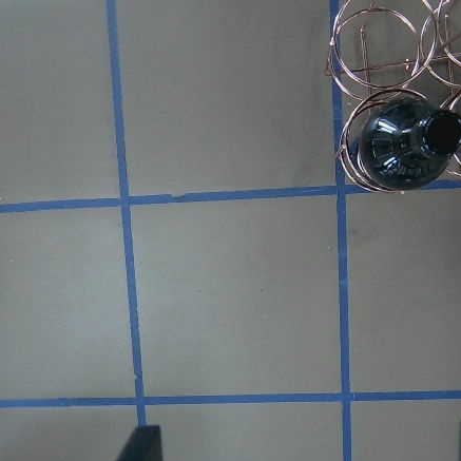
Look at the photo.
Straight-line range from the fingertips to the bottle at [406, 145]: twenty-five centimetres.
